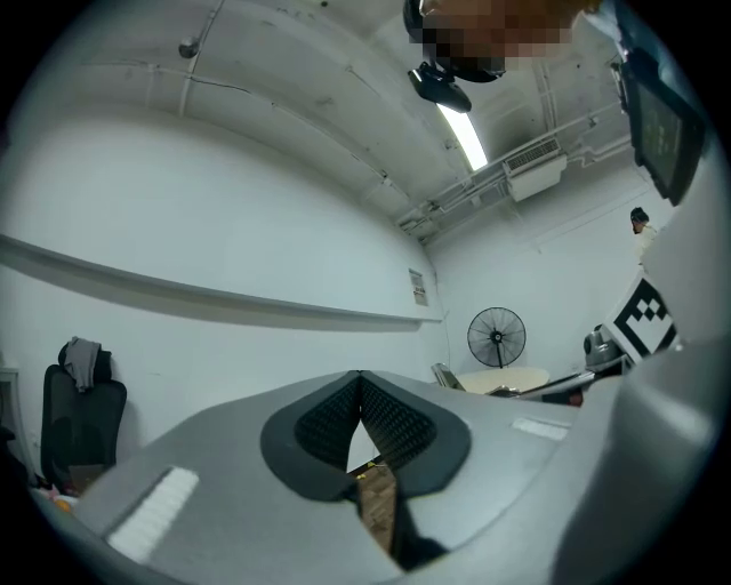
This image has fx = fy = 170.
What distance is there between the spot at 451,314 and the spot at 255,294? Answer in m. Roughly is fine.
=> Around 2.9 m.
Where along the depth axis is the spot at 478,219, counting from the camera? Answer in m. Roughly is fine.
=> I'd estimate 2.7 m.
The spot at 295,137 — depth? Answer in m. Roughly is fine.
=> About 1.4 m from the camera.
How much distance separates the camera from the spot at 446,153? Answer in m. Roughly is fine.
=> Its depth is about 1.8 m.
